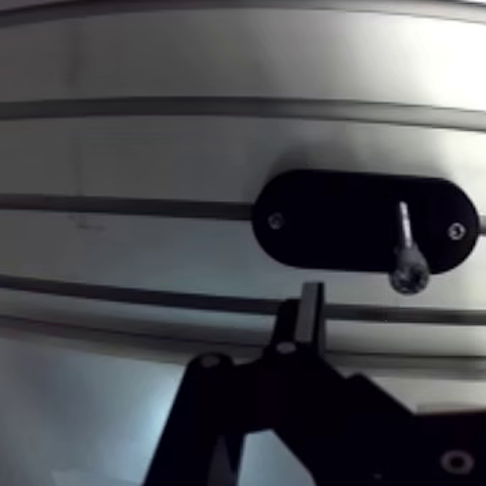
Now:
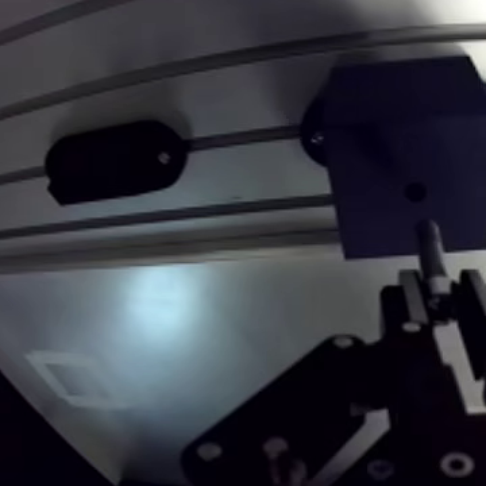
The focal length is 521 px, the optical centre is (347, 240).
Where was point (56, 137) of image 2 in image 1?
[280, 168]
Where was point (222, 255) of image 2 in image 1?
[456, 377]
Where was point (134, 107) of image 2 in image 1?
[427, 155]
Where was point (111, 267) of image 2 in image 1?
hidden
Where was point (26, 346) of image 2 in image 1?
[56, 460]
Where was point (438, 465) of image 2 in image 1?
on the gripper
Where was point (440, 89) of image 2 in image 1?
out of view
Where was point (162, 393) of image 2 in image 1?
out of view
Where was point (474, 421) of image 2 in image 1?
on the gripper
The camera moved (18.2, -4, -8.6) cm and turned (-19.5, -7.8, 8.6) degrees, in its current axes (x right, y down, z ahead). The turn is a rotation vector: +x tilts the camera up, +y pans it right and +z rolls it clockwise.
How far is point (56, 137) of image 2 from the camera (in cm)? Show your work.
Same point in image 1: (280, 168)
Lens distortion: too large to triangulate
Estimated depth: about 29.8 cm
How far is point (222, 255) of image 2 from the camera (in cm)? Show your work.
Same point in image 1: (456, 377)
Lens distortion: too large to triangulate
Estimated depth: about 34.5 cm
